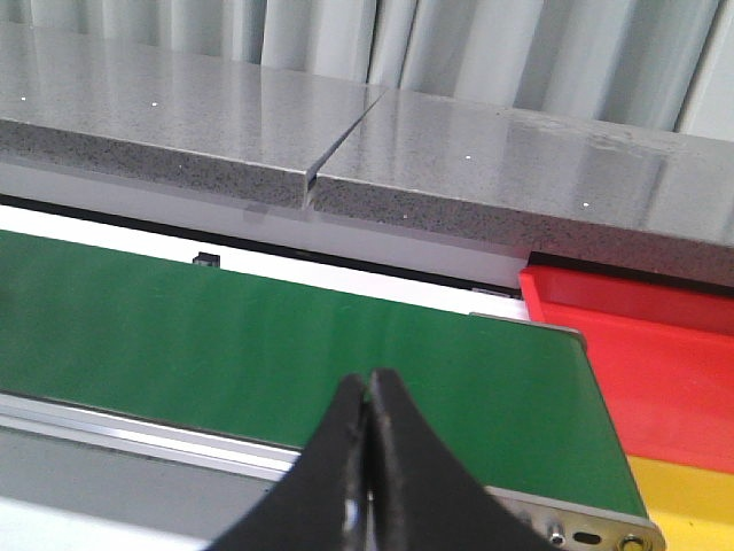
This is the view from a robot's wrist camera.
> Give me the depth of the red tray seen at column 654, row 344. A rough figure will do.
52 centimetres
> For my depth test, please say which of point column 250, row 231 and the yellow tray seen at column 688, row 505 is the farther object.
Point column 250, row 231
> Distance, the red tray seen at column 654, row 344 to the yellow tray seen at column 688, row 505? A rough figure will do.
21 centimetres
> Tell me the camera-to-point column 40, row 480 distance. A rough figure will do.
29 centimetres
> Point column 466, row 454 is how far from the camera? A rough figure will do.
27 centimetres
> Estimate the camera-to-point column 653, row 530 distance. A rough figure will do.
24 centimetres
